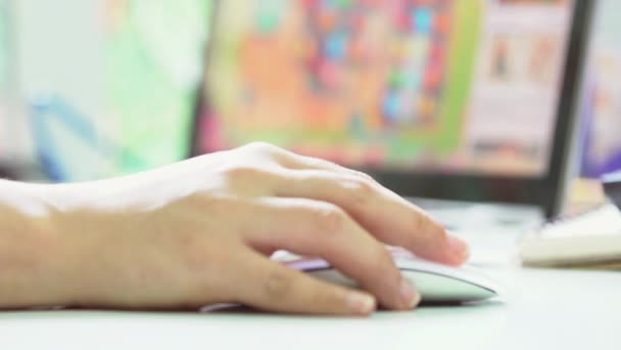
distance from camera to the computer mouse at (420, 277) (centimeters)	52
